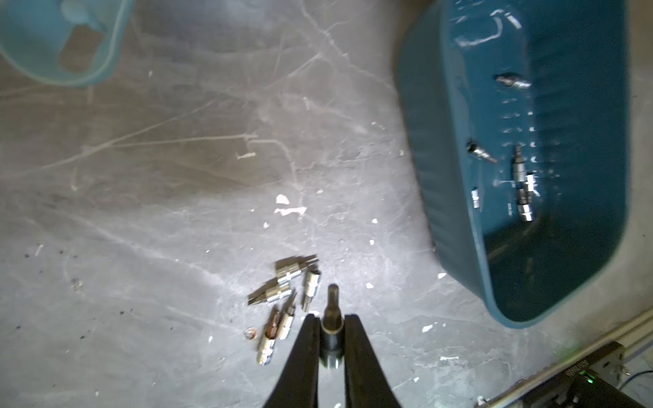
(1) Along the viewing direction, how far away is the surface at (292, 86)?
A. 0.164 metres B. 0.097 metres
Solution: A.
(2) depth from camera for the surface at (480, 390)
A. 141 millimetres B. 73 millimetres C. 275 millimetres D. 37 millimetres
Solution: C.
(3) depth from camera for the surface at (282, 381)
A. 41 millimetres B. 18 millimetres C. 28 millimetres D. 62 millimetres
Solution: D.
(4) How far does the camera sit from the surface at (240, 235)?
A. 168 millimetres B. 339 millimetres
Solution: A.
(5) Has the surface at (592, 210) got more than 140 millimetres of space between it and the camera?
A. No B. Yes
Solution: B.
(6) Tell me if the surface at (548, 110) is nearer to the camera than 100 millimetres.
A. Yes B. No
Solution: B.
